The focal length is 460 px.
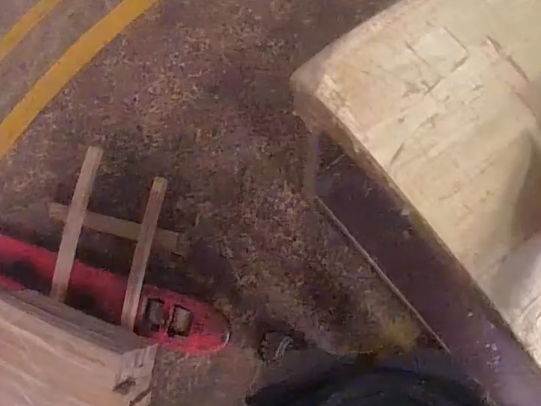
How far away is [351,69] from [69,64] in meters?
1.420

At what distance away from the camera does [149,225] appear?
1.282m

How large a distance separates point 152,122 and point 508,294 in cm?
127.0

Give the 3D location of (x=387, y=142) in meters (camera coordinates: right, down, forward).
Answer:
(0.136, -0.074, 0.529)

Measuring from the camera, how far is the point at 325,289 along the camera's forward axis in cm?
134.2

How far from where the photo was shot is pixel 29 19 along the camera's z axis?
1545mm

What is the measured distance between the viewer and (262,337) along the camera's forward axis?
52.99 inches

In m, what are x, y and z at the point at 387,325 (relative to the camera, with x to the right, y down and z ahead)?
(0.350, 0.370, 1.319)

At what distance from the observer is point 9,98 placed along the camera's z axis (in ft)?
5.149

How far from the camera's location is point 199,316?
1.359m

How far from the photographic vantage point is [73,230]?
128.1 cm

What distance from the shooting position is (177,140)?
146.0cm

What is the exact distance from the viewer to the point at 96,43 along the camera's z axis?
1.596 metres

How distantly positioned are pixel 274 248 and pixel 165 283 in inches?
14.17

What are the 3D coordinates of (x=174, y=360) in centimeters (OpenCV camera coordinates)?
(-31.6, 47.2, 134.5)
